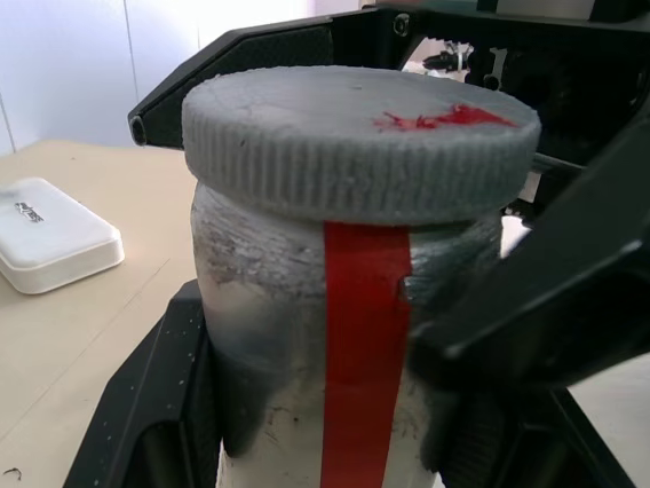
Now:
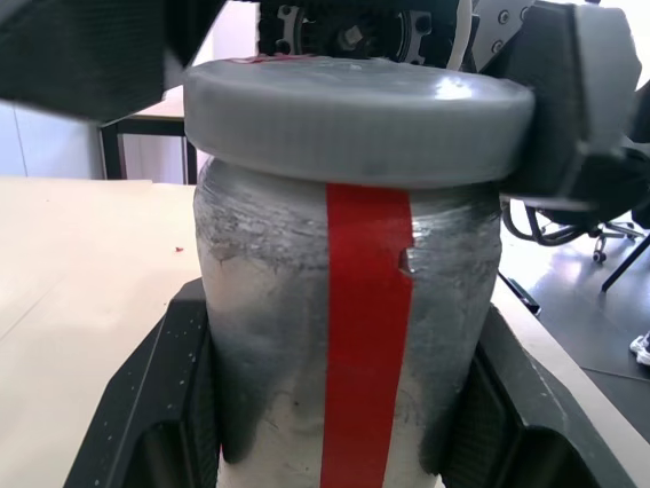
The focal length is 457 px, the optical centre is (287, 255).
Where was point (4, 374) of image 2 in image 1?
[146, 317]
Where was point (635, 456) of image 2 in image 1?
out of view
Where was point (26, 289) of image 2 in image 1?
[160, 246]
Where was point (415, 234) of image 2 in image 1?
moved
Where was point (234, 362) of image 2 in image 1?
on the gripper
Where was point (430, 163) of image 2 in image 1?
moved
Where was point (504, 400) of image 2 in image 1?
on the gripper
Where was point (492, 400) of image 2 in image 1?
on the gripper
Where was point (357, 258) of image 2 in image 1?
moved
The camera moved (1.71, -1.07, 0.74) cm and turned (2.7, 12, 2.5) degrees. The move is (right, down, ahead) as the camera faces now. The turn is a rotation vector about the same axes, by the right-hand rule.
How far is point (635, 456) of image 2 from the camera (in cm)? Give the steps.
Same point in image 1: out of view, so can't triangulate
Estimated depth ≈ 24.6 cm
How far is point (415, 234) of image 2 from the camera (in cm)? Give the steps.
Same point in image 1: it moved, so can't triangulate
Estimated depth ≈ 5.7 cm
